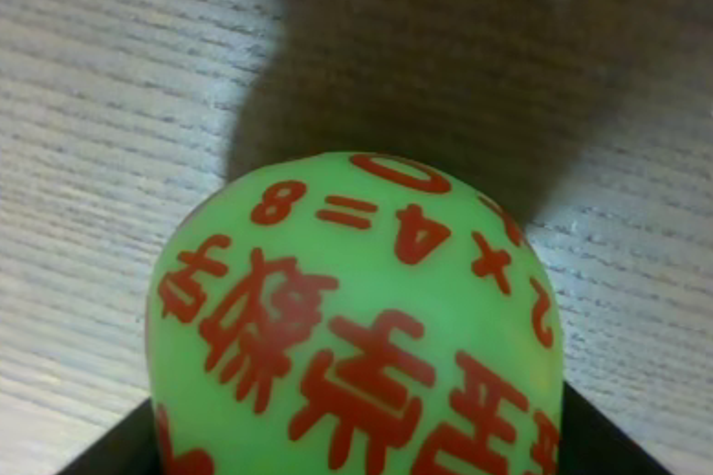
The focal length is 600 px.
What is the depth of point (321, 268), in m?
0.069
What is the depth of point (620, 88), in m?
0.090
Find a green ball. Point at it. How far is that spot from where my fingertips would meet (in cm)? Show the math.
Where the fingertips would meet: pixel (352, 394), depth ≈ 9.5 cm
Green ball: pixel (356, 329), depth ≈ 6.5 cm
Forward = object depth - fingertip depth = 6.5 - 9.5 = -3.0 cm
Right of the fingertips ≈ 0.1 cm
Down from the fingertips ≈ -1.8 cm
Total distance = sqrt(forward^2 + right^2 + down^2) = sqrt((-3.0)^2 + 0.1^2 + (-1.8)^2) = 3.5 cm
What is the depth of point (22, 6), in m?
0.097
